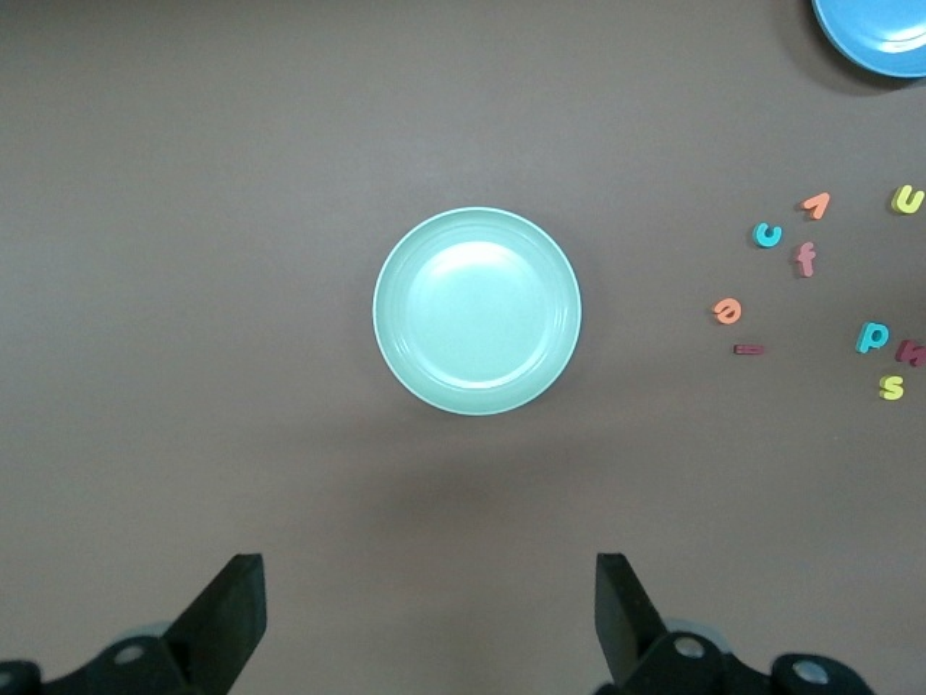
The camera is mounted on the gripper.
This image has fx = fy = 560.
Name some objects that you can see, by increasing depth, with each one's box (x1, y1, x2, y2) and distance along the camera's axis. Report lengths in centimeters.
1. blue letter: [752, 222, 783, 249], 54.7 cm
2. pink letter: [796, 242, 816, 278], 54.8 cm
3. mint green plate: [373, 207, 582, 416], 55.2 cm
4. orange letter: [713, 298, 742, 324], 55.7 cm
5. blue letter: [857, 321, 890, 353], 56.3 cm
6. yellow letter: [880, 375, 904, 401], 56.8 cm

